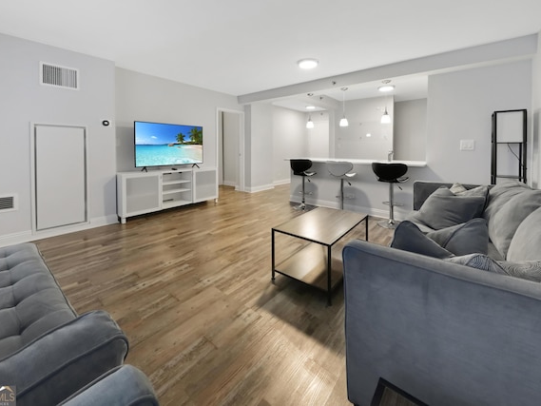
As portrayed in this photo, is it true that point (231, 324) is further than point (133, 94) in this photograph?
No

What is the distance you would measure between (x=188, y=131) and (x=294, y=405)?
505cm

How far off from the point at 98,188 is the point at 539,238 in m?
4.79

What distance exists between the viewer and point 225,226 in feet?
13.7

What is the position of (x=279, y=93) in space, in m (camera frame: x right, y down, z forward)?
(0.17, -2.33, 5.96)

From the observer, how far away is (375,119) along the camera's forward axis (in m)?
7.36

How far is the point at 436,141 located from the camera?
4.30 meters

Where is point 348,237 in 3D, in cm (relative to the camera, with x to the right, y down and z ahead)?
(102, 45, 373)

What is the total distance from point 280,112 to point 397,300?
7.98 meters

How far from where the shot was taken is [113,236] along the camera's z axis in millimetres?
3687

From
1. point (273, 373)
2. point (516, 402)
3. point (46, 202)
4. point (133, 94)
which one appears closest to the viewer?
point (516, 402)

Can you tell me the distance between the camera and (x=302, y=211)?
16.9ft

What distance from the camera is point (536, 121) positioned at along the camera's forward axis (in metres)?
3.40

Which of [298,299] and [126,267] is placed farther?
[126,267]

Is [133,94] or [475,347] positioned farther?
[133,94]

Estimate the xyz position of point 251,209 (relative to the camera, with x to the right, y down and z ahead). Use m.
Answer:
(-0.37, 0.13, 5.29)

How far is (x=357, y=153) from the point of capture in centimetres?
777

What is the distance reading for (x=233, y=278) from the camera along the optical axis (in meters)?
2.54

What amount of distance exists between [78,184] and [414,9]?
464 centimetres

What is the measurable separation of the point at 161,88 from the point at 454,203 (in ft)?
16.5

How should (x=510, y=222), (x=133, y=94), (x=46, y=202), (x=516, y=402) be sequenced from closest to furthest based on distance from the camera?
(x=516, y=402) → (x=510, y=222) → (x=46, y=202) → (x=133, y=94)

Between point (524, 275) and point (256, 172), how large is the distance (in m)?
6.49

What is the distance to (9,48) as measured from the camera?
126 inches
